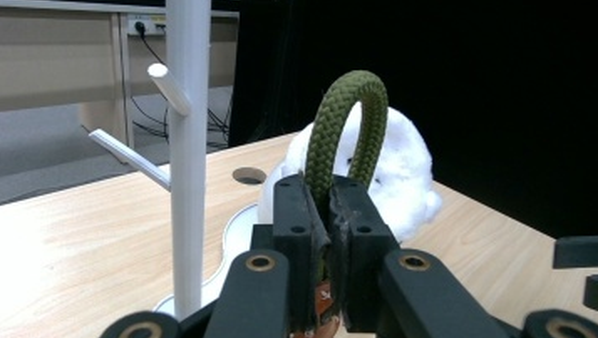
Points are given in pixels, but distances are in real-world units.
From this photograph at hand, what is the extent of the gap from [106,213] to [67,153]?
1626 mm

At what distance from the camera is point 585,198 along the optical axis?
0.83 meters

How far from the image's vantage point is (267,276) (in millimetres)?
66

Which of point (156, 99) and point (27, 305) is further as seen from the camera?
point (156, 99)

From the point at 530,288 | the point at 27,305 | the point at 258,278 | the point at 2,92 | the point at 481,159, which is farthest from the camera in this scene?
the point at 2,92

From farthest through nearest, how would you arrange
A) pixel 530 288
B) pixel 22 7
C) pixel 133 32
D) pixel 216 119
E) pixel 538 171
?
pixel 216 119 > pixel 133 32 > pixel 22 7 > pixel 538 171 > pixel 530 288

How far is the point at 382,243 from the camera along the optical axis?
0.263 feet

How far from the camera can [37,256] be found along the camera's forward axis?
0.32 meters

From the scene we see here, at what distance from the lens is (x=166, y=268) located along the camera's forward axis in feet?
1.10

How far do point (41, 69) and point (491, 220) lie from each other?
1508 mm

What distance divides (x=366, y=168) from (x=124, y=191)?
1.227 feet

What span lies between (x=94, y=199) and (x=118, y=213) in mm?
39

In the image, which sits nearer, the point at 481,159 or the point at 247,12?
the point at 481,159

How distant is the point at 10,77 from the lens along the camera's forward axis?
1.25 meters

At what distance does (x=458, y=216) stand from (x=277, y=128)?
1.08 metres

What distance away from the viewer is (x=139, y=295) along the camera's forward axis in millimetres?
303

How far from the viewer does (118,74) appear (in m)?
1.50

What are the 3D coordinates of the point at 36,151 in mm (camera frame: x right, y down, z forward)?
(-1264, -85, 1700)

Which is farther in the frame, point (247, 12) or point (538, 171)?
point (247, 12)

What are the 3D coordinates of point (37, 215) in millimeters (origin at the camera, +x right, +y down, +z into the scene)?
(-274, 48, 369)

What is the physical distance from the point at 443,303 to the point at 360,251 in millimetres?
23

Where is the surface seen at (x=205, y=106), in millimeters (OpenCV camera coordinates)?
(-49, -32, 188)

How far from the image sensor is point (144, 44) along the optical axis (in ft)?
4.95
